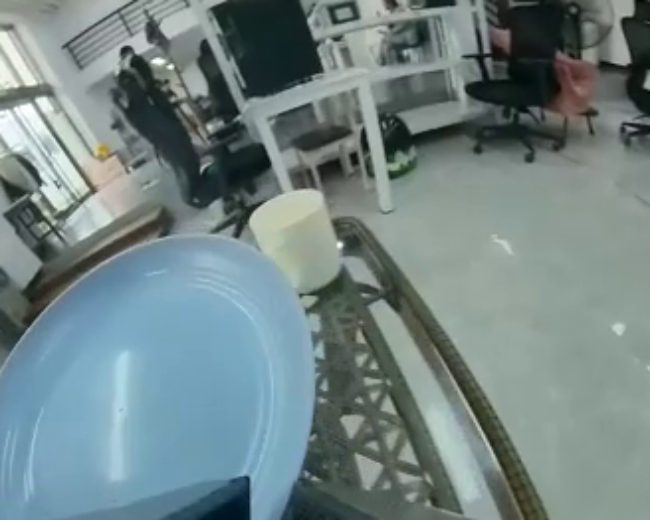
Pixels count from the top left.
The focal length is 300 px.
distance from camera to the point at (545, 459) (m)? 0.61 meters
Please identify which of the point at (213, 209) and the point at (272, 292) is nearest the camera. the point at (272, 292)
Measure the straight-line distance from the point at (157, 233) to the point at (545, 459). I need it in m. 2.77 meters
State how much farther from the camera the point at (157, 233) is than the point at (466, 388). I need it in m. 2.14 meters
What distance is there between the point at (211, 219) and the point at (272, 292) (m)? 2.44 meters
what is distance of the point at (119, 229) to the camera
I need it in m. 2.50 meters
